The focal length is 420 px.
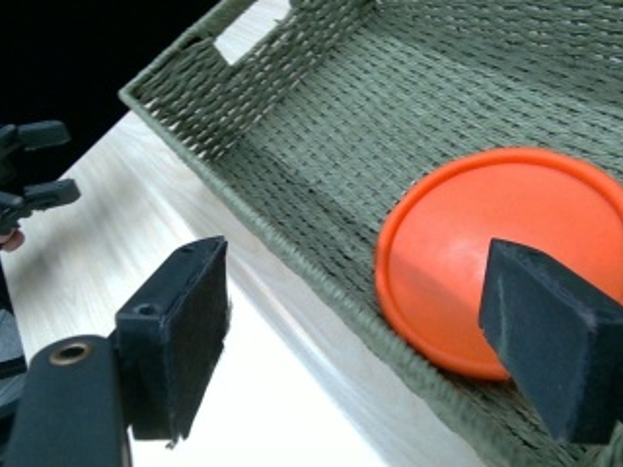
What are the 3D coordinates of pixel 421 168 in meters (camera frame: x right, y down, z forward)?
(0.085, -0.050, 0.326)

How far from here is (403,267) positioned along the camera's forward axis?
0.275m

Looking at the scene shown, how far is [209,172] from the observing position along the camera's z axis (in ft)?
0.799

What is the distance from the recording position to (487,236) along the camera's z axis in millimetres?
261

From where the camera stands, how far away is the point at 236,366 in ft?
1.025

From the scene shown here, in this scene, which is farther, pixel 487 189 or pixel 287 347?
pixel 287 347

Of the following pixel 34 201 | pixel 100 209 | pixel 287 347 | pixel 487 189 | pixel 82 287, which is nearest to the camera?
pixel 487 189

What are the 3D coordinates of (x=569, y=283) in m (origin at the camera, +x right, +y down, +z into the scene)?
(0.047, 0.009, 0.077)

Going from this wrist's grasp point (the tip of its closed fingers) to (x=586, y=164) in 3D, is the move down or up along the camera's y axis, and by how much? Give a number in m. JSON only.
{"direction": "up", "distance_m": 0.048}

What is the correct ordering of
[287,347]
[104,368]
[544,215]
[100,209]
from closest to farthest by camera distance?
[104,368]
[544,215]
[287,347]
[100,209]

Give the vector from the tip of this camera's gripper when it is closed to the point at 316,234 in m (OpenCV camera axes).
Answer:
(-0.005, -0.006, 0.225)

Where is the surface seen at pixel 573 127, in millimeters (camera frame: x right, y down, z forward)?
(181, -73, 290)

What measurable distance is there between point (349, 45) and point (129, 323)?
430mm

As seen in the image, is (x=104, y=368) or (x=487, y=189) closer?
(x=104, y=368)

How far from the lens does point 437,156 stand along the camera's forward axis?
32.5cm

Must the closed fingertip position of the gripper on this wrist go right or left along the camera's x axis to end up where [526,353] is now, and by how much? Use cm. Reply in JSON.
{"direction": "right", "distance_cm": 3.4}

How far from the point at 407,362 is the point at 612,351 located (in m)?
0.084

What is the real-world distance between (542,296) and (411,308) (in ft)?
0.608

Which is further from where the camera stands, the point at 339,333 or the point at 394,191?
the point at 394,191

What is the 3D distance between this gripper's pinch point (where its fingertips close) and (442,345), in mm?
154

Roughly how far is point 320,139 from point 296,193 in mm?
60

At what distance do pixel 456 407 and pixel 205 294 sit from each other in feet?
0.322

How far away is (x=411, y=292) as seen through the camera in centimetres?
26.5

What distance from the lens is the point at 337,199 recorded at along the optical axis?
13.58 inches

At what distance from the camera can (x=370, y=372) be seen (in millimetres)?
268

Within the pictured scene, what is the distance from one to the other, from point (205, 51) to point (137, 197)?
0.627 ft

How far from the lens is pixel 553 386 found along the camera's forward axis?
76 mm
